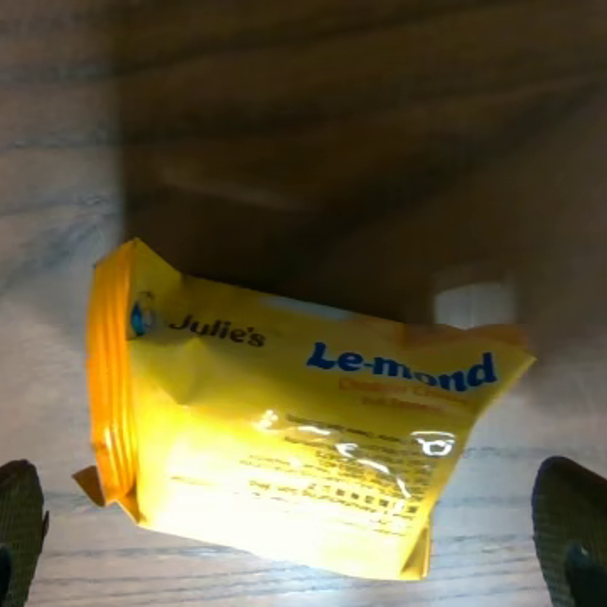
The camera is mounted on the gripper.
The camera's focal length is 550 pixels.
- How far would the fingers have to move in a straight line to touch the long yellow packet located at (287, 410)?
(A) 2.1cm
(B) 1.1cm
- A
